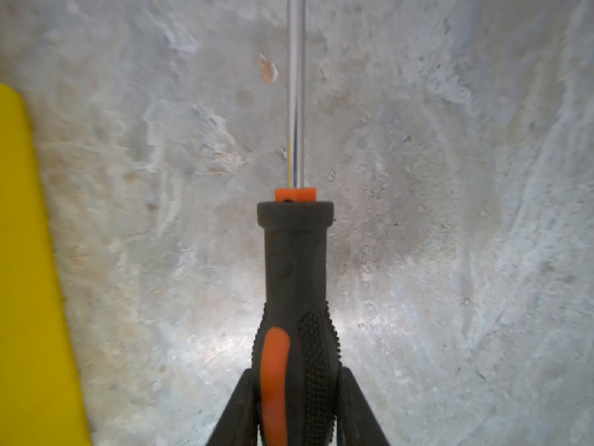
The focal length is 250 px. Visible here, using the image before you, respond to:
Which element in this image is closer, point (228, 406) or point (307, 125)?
point (228, 406)

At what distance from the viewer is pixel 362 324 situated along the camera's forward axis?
0.437ft

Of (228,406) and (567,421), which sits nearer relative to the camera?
(228,406)

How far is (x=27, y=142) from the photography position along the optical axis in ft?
0.415

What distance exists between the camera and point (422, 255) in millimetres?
125

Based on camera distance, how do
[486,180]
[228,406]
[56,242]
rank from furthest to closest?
[56,242], [486,180], [228,406]

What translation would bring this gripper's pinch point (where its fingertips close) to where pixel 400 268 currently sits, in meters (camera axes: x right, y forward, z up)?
(0.053, 0.035, 0.032)

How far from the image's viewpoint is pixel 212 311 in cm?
13.7

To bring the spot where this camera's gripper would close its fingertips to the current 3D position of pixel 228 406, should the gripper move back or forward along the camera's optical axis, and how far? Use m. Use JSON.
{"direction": "back", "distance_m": 0.031}

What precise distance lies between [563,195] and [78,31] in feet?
0.763

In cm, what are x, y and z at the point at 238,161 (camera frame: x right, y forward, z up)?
(-2.8, 12.3, 2.7)

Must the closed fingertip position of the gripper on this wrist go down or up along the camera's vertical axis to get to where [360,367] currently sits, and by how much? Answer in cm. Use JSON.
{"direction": "down", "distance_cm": 2.2}

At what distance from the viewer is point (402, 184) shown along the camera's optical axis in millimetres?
120

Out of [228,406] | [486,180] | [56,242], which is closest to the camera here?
[228,406]

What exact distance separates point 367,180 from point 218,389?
13.8cm

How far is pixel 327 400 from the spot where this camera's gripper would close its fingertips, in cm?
2.8

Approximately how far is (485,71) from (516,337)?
0.124 m

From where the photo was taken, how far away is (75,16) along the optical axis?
0.117 metres

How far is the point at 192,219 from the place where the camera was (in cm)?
12.9

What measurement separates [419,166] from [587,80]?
0.074m

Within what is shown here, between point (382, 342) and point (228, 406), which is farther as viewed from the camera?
point (382, 342)

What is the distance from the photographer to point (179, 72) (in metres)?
0.118

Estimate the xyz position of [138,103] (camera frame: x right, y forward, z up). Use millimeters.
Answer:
(-75, 122, 53)

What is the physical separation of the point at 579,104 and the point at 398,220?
88 millimetres

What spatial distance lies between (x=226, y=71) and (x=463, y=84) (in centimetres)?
10.5

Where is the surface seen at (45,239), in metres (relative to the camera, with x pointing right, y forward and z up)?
(-0.134, 0.135, -0.008)

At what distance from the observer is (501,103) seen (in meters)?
0.111
